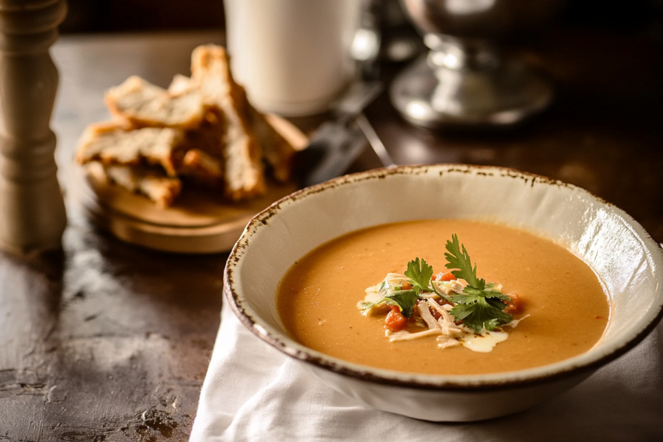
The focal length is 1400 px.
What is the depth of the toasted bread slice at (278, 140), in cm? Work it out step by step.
Opposite edges: (249, 111), (308, 141)
True size: about 5.1 cm
Apparent size = sqrt((308 - 249)^2 + (141 - 111)^2) = 66 px
Depth = focal length * true size / apparent size = 1400 * 5.1 / 66 = 108.2 cm
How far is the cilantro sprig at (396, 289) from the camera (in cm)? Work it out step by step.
Opposite edges: (366, 312), (431, 266)
True size: about 4.8 cm
Apparent size = sqrt((431 - 366)^2 + (312 - 266)^2) = 80 px
Depth = focal length * true size / apparent size = 1400 * 4.8 / 80 = 84.0 cm
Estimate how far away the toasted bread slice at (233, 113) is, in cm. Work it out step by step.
Opposite edges: (204, 45), (249, 198)
True size: about 12.3 cm
Apparent size = sqrt((249 - 204)^2 + (198 - 45)^2) = 159 px
Depth = focal length * true size / apparent size = 1400 * 12.3 / 159 = 108.3 cm
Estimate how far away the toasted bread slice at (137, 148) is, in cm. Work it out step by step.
Opposite edges: (83, 132), (181, 145)
True size: about 7.4 cm
Apparent size = sqrt((181 - 83)^2 + (145 - 132)^2) = 99 px
Depth = focal length * true size / apparent size = 1400 * 7.4 / 99 = 104.6 cm
